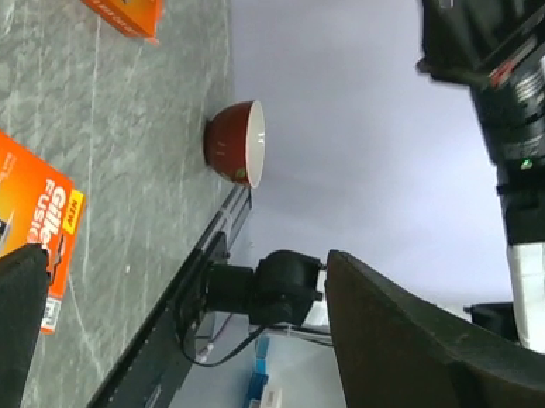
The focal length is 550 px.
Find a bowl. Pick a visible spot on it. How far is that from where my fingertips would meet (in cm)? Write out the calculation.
Where the fingertips would meet: at (185, 260), depth ≈ 14.9 cm
Bowl: at (235, 131), depth ≈ 69.4 cm
Forward = object depth - fingertip depth = 69.4 - 14.9 = 54.5 cm
Right of the fingertips ≈ 4.1 cm
Down from the fingertips ≈ -9.7 cm
Distance = √(forward² + right² + down²) = √(54.5² + 4.1² + (-9.7)²) = 55.5 cm
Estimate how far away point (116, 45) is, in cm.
46.8
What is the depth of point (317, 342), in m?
1.04
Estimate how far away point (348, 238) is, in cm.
96.6
